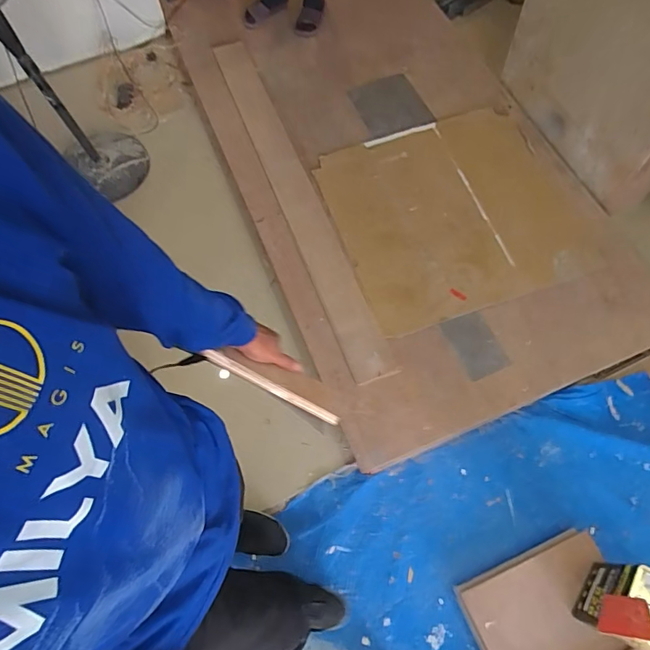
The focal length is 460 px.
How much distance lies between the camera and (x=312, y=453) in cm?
147.1

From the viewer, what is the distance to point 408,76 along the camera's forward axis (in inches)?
83.65

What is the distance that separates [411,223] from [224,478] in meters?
1.324

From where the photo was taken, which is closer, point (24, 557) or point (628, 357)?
point (24, 557)

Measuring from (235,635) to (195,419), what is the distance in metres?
0.316

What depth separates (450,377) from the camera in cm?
145.9

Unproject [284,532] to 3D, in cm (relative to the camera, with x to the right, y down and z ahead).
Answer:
(-12.0, 63.0, 134.8)

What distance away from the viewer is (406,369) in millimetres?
1485

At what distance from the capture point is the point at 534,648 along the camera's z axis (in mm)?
1105

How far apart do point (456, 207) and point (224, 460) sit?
4.605ft

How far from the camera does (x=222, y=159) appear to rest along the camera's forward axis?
2081mm

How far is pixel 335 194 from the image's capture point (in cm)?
182.5

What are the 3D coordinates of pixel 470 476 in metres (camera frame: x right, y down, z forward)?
(0.460, 0.479, 1.386)

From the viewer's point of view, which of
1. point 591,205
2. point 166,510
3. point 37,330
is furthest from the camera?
point 591,205

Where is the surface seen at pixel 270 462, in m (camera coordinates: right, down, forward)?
(-0.174, 0.449, 1.472)

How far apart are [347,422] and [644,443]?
945 mm

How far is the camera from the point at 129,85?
2302 mm

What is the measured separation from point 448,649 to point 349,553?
372 mm

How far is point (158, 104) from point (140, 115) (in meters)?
0.152

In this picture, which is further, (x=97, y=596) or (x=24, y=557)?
(x=97, y=596)

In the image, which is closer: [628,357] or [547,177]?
[628,357]

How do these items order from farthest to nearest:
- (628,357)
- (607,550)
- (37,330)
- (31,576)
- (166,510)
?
(628,357) > (607,550) > (166,510) > (31,576) > (37,330)

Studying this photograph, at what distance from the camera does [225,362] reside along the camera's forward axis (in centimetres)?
69.4
